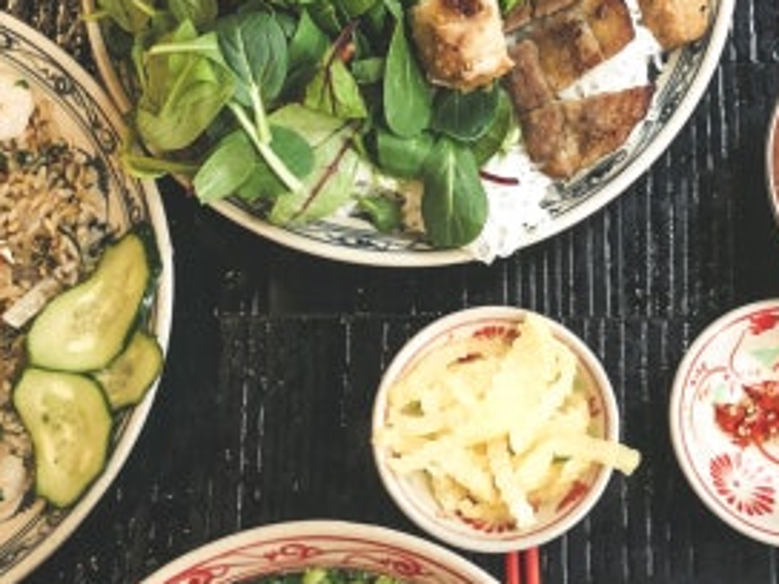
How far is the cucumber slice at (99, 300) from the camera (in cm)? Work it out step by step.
Edge pixels: (28, 363), (148, 253)
True size ≈ 5.9 cm
Apparent size = √((148 - 28)² + (363 - 253)²) = 163 px
Focal length ≈ 1630 px
Depth = focal length · true size / apparent size = 1630 · 5.9 / 163 = 59.0 cm
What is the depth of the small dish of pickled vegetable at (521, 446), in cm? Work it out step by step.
Edge pixels: (372, 452), (637, 452)
True size ≈ 9.6 cm
Apparent size = 637 - 372 = 265 px
Depth = focal length · true size / apparent size = 1630 · 9.6 / 265 = 59.0 cm
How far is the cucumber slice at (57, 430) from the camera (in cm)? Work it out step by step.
Edge pixels: (36, 368), (71, 507)
True size ≈ 5.1 cm
Apparent size = √((71 - 36)² + (507 - 368)²) = 143 px
Depth = focal length · true size / apparent size = 1630 · 5.1 / 143 = 58.1 cm
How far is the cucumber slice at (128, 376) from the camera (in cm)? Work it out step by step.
Edge pixels: (160, 345), (106, 400)
True size ≈ 2.7 cm
Apparent size = √((160 - 106)² + (400 - 345)²) = 77 px
Depth = focal length · true size / apparent size = 1630 · 2.7 / 77 = 57.2 cm
